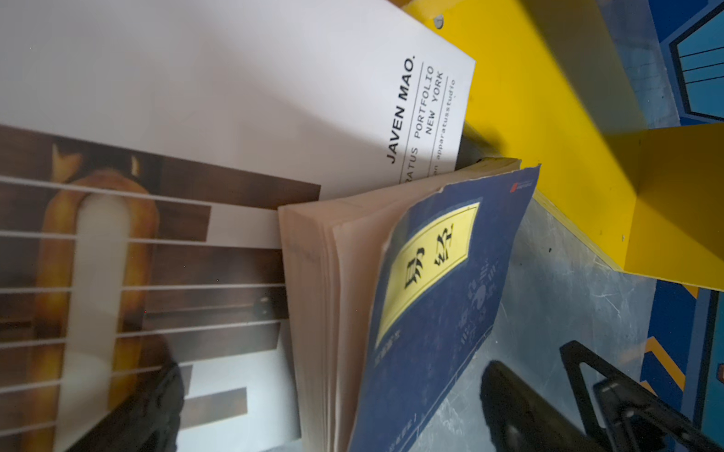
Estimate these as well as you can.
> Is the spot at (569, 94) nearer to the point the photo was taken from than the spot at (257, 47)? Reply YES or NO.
NO
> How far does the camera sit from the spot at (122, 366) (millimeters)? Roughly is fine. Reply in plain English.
Approximately 88 mm.
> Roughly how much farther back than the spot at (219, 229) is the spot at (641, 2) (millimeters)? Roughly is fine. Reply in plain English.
The spot at (641, 2) is farther by 357 mm.
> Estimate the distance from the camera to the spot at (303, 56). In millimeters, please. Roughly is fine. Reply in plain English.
101 mm from the camera.
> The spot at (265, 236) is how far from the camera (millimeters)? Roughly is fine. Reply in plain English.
It's 107 mm away.
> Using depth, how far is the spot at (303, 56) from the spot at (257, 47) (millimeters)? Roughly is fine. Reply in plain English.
About 16 mm.
